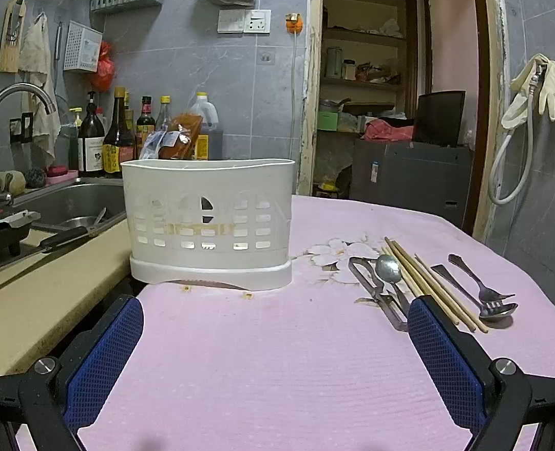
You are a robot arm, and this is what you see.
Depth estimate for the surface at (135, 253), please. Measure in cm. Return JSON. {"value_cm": 33.2}
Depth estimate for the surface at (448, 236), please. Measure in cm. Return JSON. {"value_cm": 50.2}
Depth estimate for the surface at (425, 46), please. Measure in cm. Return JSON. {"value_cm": 179.8}
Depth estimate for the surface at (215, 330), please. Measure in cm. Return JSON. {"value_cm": 25.1}
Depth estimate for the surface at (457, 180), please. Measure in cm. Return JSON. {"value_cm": 135.1}
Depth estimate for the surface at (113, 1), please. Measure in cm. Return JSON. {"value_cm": 74.7}
